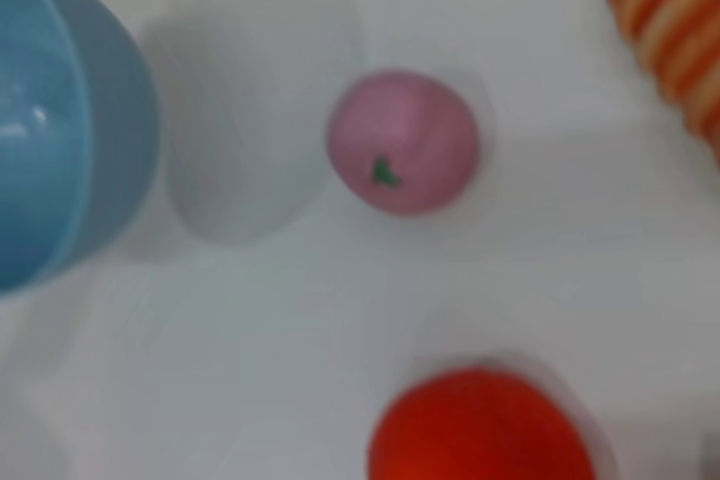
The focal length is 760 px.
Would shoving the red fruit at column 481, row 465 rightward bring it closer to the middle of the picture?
no
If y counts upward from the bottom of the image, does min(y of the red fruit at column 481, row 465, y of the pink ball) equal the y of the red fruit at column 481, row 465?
yes
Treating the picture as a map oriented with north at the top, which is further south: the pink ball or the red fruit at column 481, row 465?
the red fruit
